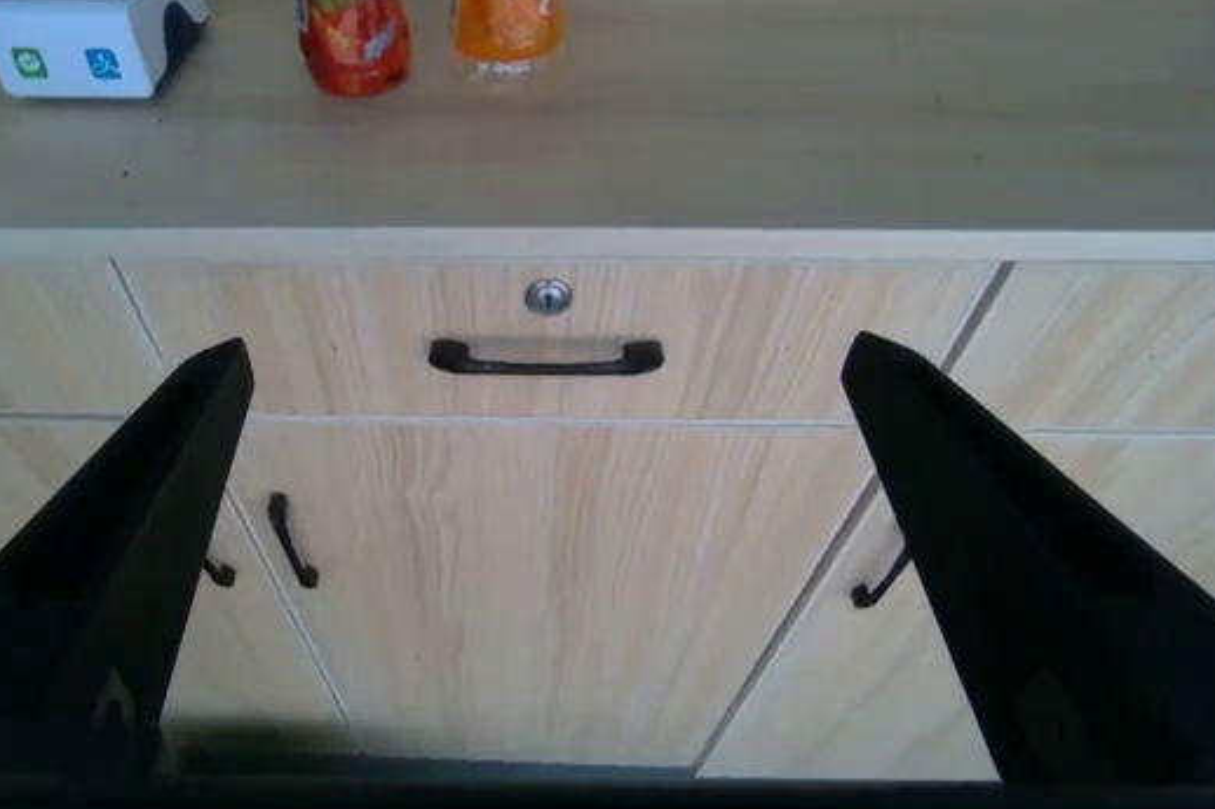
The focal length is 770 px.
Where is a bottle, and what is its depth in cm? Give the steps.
Position in the image: (350, 15)
Endpoints: (301, 34), (409, 34)
Span in the image = 409 - 301 = 108 px
True span: about 5.7 cm
Depth = focal length * true span / span in the image = 770 * 5.7 / 108 = 40.6 cm
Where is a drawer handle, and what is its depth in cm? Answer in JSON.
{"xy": [643, 357], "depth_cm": 37.2}
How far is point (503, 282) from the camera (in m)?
0.350
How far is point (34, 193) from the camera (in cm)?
36.9
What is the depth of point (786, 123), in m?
0.386
